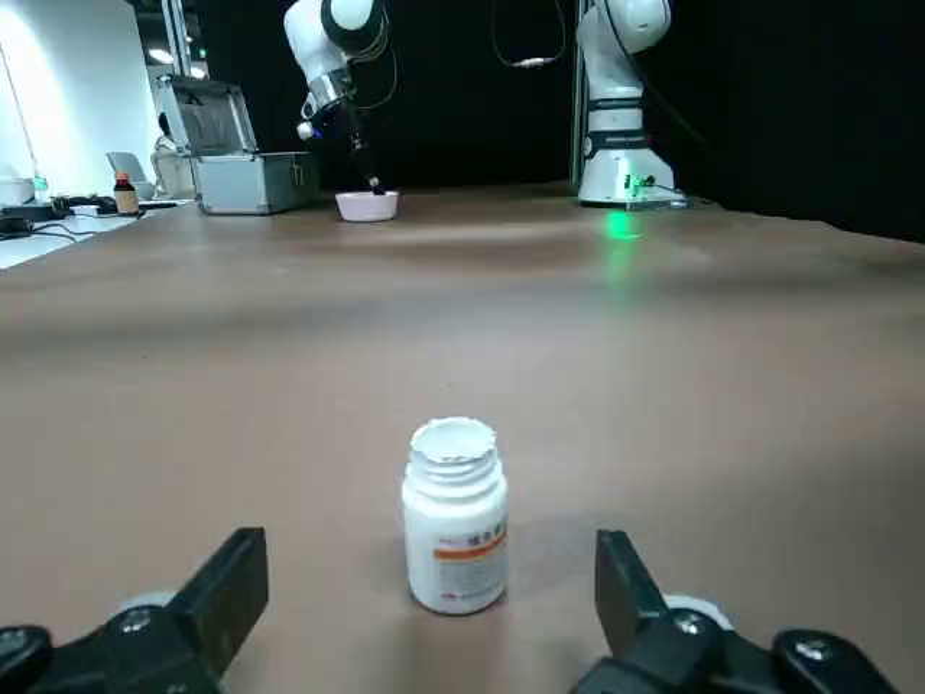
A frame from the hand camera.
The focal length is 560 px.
- Estimate the little white bottle near column 457, row 515's real width, not how big it looks in the image.
[A] 1.3 in [B] 2.2 in
- A
- Length of the little white bottle near column 457, row 515?
[A] 1.5 in [B] 1.0 in [C] 2.5 in
- C
- Give me the depth of the little white bottle near column 457, row 515.
[A] 9.2 in [B] 6.5 in
- B
